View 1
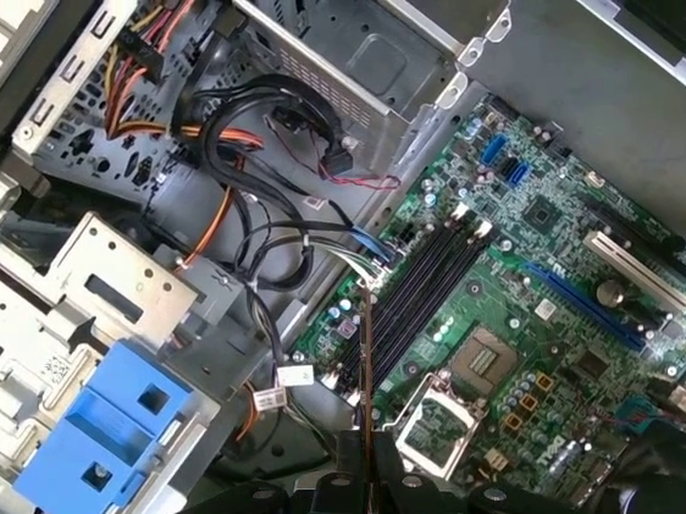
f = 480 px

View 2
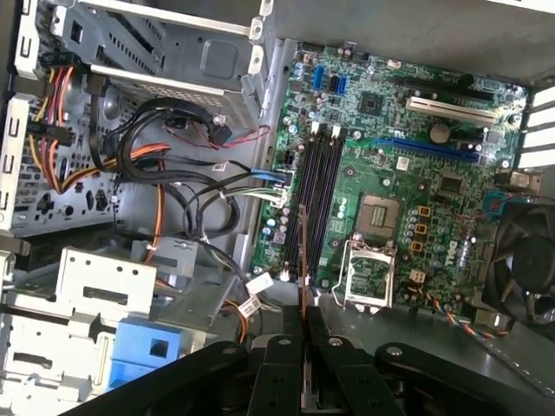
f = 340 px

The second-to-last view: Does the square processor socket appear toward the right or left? Right
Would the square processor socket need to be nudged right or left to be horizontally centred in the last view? Left
